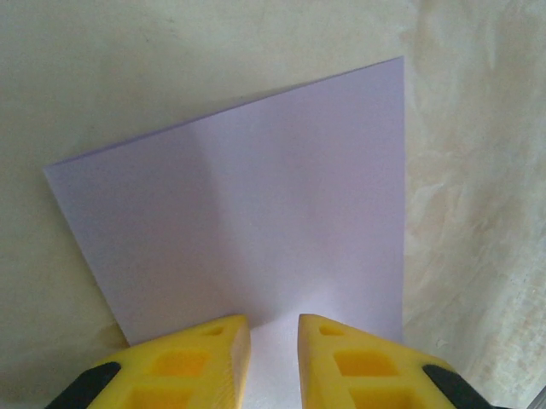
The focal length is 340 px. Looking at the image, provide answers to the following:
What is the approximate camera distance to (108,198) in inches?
2.47

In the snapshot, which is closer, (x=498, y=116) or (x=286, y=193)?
(x=286, y=193)

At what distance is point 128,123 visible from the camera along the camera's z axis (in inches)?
2.41

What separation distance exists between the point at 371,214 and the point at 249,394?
2.71 inches

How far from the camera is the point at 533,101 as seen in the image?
0.17 m

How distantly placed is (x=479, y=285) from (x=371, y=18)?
174 mm

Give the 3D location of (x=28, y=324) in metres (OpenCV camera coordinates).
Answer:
(-0.044, 0.021, 0.061)

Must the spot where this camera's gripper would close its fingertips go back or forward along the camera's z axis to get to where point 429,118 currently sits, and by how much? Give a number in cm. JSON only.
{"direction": "forward", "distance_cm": 2.3}

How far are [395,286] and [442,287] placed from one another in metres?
0.05

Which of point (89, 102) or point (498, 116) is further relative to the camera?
point (498, 116)

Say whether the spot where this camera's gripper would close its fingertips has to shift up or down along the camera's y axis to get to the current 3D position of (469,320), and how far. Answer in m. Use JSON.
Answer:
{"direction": "down", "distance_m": 0.035}

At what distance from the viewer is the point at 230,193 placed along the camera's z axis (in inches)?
3.05

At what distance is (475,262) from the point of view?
7.13 inches

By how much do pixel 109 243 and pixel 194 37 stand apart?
0.04m

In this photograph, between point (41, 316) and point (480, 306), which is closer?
point (41, 316)

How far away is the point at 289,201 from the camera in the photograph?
89 mm

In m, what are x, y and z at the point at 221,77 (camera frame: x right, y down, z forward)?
(-0.010, -0.027, 0.069)

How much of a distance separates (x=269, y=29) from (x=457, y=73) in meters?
0.08

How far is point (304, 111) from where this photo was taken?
8.3cm

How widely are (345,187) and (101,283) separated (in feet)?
0.23

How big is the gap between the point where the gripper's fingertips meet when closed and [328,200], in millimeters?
40

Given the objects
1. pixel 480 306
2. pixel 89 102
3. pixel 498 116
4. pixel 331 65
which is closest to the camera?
pixel 89 102

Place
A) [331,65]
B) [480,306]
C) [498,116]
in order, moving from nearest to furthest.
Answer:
1. [331,65]
2. [498,116]
3. [480,306]

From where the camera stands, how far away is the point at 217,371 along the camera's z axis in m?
0.06

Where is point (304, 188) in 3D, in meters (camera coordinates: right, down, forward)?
(0.010, -0.005, 0.091)

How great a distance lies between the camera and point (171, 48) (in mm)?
62

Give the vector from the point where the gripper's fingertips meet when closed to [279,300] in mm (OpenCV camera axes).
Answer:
(3, -7, 4)
